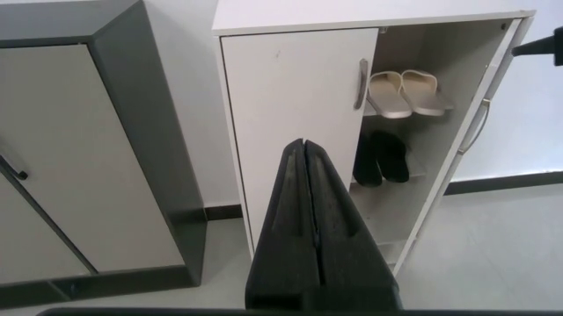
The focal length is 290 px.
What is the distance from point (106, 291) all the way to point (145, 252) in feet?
0.939

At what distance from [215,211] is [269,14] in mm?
817

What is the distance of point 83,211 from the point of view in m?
0.664

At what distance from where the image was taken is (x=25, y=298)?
2.870ft

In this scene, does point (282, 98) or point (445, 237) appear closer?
point (282, 98)

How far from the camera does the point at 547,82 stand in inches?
37.06

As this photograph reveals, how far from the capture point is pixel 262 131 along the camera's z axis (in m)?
0.574

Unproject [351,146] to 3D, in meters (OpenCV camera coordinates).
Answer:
(0.152, -0.035, 0.622)

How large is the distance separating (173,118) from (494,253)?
120.1 cm

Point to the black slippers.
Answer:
[381,158]

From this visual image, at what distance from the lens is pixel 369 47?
0.487 meters

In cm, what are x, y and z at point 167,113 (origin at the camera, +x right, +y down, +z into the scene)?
(-31.2, -13.3, 77.5)

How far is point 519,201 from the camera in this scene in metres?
1.176

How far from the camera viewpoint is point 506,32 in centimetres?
50.5

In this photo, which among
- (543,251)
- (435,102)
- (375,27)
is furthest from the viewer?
(543,251)

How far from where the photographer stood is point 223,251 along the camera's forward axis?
105.1cm

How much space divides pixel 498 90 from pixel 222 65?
0.946 m

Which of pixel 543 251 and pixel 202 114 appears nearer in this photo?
pixel 202 114
